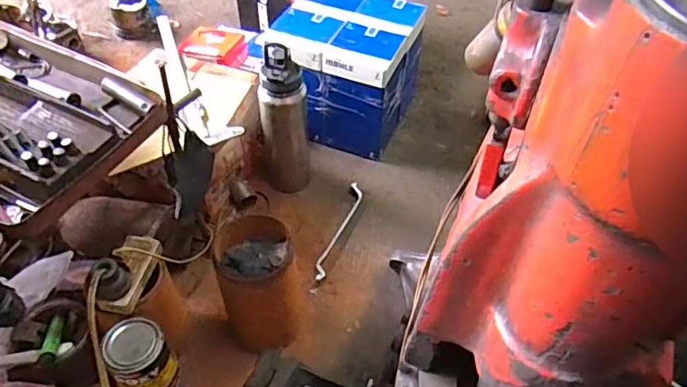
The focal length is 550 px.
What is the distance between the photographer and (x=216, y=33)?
108.8 centimetres

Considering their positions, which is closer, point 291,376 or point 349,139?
point 291,376

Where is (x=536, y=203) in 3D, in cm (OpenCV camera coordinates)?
(10.4, 0.6, 29.0)

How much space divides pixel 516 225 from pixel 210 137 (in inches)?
24.08

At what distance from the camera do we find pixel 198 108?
89.2 centimetres

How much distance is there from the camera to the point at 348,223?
3.169 feet

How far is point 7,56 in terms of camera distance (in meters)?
0.661

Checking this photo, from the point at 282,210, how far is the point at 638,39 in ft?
2.719

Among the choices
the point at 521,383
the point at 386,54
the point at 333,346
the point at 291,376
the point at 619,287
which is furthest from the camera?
the point at 386,54

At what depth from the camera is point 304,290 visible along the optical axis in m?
0.879

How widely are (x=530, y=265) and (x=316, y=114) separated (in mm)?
776

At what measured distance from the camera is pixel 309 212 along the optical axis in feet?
3.254

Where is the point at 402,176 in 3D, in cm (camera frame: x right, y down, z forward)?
(11.4, -3.4, 104.5)

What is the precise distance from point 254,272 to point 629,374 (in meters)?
0.463

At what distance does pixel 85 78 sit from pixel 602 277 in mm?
588

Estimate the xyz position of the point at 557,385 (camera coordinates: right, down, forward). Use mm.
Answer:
(133, 119, 338)

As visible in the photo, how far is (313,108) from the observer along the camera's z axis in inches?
40.38

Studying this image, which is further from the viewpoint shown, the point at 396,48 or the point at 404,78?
the point at 404,78

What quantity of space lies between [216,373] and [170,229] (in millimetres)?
225

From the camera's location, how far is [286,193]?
1.016 meters

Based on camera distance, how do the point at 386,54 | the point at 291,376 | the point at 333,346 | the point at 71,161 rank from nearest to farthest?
the point at 71,161, the point at 291,376, the point at 333,346, the point at 386,54

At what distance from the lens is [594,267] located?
10.37 inches
